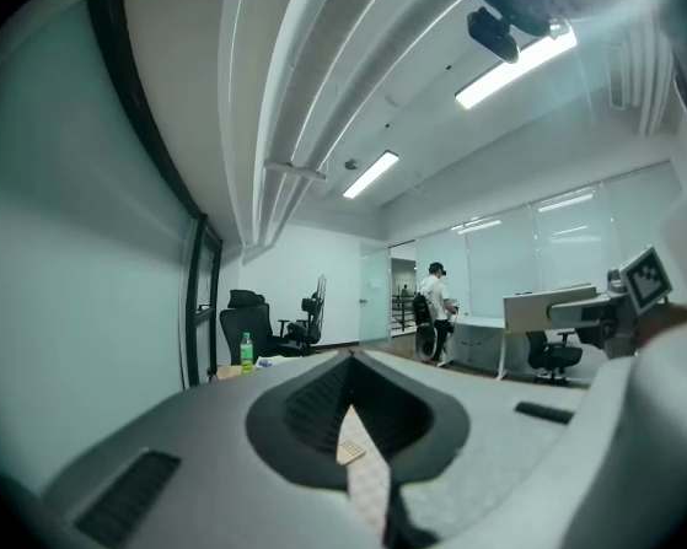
In camera coordinates, the spot at pixel x=359, y=134 has a depth of 2.1 metres.
In this image, the depth of the spot at pixel x=192, y=198 is roughly 1.0 metres.
Measured from the camera, the spot at pixel x=463, y=318 is 2.4 metres away.
distance from the spot at pixel x=307, y=200 to the spot at pixel x=392, y=348 is roughly 3.7 metres
The camera depth at the spot at pixel x=328, y=281 is 3.8 metres.
